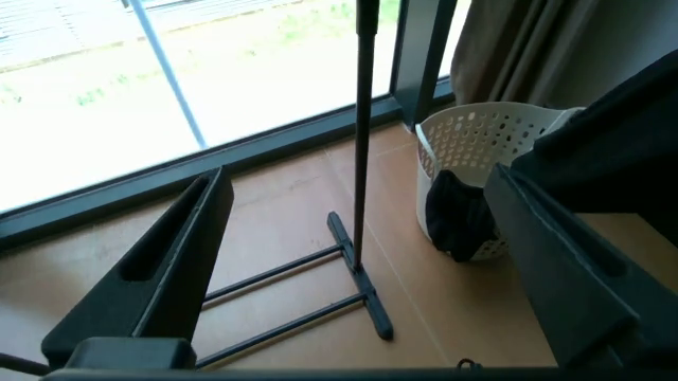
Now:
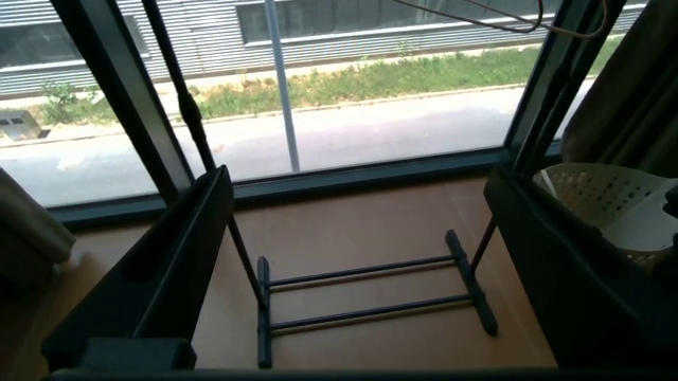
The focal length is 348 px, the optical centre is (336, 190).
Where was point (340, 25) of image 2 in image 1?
out of view
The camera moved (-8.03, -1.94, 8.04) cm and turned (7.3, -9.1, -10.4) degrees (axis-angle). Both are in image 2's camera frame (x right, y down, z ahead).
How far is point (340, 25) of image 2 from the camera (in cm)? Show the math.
In image 1: out of view, so can't triangulate
Estimated depth ≈ 115.9 cm
